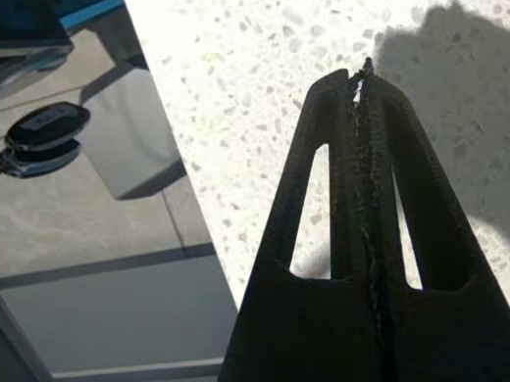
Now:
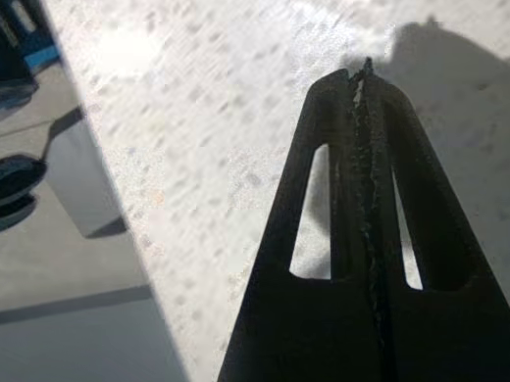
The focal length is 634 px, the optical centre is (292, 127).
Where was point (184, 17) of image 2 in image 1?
out of view
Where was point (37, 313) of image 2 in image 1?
[68, 274]
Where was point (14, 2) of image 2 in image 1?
out of view
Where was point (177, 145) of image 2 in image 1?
[226, 74]
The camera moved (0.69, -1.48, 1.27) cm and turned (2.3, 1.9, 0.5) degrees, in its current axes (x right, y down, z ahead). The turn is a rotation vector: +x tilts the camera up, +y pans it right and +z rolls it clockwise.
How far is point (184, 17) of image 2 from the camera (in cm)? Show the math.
Same point in image 1: out of view, so can't triangulate
Depth by eye: about 18.8 cm
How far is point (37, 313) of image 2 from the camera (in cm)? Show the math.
Same point in image 1: (68, 274)
Lens distortion: small
With the camera's turn undone = (68, 274) rotated by (-2.3, -1.9, -0.5) degrees = (43, 305)
Shift in y = 305 - 313 = -8 px, too small to triangulate
Depth by eye: about 127.2 cm
